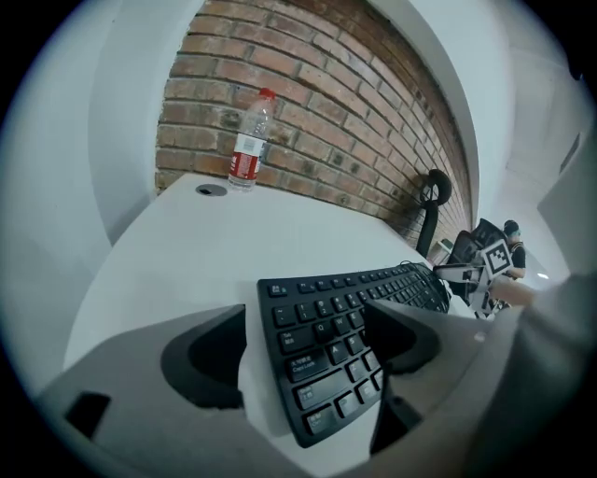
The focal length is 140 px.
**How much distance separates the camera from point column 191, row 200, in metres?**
0.211 metres

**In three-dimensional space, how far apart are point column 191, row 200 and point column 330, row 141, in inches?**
15.1 inches

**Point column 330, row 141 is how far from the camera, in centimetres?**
36.3 centimetres

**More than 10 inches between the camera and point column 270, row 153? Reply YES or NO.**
YES

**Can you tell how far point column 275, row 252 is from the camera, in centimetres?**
19.3 centimetres

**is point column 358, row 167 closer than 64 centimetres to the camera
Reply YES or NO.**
YES

